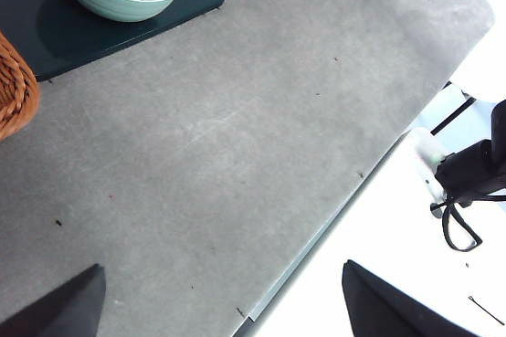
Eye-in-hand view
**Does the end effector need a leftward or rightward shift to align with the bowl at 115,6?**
Left.

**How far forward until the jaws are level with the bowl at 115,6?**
About 279 mm.

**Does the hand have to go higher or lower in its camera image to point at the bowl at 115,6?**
Up.

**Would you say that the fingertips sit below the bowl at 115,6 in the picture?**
Yes.

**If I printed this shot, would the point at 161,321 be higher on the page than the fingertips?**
No.

